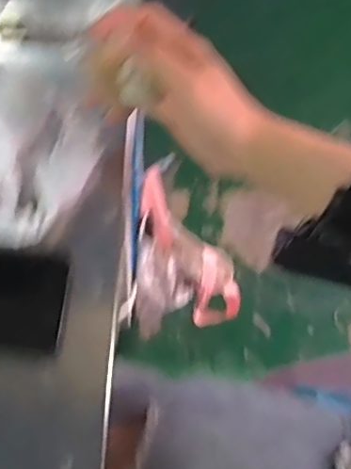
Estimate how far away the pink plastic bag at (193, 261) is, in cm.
94.3
